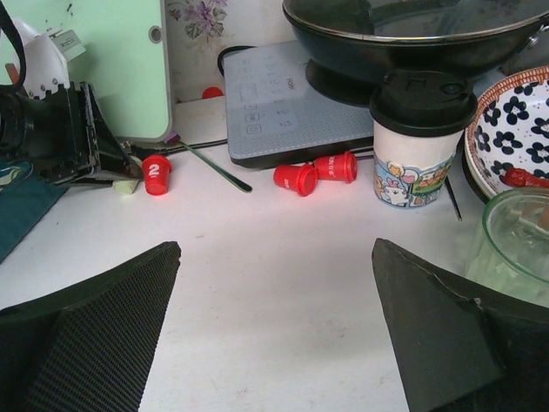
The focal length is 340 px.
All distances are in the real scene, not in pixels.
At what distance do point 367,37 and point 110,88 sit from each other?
0.30m

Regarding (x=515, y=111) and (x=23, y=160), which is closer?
(x=23, y=160)

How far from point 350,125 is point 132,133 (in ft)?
0.86

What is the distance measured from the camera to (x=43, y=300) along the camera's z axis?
8.6 centimetres

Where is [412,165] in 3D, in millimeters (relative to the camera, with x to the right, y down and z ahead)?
(125, -37, 308)

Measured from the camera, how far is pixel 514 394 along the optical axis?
63 mm

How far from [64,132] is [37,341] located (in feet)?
1.05

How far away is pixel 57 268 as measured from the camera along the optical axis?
362 mm

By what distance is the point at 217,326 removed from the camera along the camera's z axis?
29.8 centimetres

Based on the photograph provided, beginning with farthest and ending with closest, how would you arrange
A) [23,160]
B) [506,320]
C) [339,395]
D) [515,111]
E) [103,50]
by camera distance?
[103,50] → [515,111] → [23,160] → [339,395] → [506,320]

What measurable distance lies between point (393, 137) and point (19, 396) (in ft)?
0.96

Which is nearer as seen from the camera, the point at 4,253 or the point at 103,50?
the point at 4,253

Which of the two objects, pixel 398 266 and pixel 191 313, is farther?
pixel 191 313

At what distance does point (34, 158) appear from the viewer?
32.1 centimetres

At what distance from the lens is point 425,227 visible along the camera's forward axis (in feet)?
1.12

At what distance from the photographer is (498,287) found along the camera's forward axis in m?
0.23

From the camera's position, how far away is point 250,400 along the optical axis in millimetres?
255

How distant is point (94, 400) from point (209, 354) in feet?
0.69

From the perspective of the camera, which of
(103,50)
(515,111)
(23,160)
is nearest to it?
(23,160)

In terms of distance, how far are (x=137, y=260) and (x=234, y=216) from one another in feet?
0.87

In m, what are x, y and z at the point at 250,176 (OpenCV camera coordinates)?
(-0.030, -0.036, 0.424)

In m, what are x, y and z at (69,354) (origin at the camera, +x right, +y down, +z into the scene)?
(-0.045, 0.033, 0.074)

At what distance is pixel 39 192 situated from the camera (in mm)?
403
